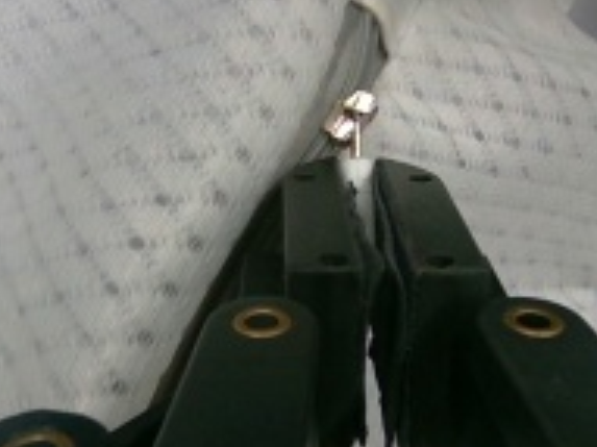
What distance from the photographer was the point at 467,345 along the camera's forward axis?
0.244 feet

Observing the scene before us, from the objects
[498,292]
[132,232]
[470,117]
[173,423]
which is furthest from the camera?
[470,117]

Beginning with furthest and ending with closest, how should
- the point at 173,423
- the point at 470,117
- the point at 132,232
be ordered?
the point at 470,117 → the point at 132,232 → the point at 173,423

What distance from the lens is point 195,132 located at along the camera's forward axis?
10.4 cm

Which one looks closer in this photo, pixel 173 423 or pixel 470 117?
pixel 173 423

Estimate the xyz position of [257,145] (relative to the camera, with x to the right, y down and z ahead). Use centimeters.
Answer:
(-0.6, -1.2, 10.2)

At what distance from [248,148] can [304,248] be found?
24mm

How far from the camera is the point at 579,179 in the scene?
0.14 meters

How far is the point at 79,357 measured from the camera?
9.7cm

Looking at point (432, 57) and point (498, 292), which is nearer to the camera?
point (498, 292)

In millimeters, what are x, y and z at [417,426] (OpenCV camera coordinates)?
(14, 24, 80)

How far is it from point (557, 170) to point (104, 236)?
8.9 centimetres

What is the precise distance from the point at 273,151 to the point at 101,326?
0.118 ft

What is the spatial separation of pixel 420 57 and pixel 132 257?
5.9cm

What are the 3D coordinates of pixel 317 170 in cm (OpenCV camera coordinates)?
(0.3, -0.8, 10.8)

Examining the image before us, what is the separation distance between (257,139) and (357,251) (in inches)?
1.07

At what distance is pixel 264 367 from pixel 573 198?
0.10 meters

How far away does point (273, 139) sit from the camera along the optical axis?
103 mm

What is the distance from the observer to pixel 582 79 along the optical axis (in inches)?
5.26

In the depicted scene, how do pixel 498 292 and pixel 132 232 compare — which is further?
pixel 132 232

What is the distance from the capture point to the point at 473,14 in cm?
13.0

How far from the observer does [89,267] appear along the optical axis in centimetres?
10.7

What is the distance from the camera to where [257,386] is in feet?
0.21
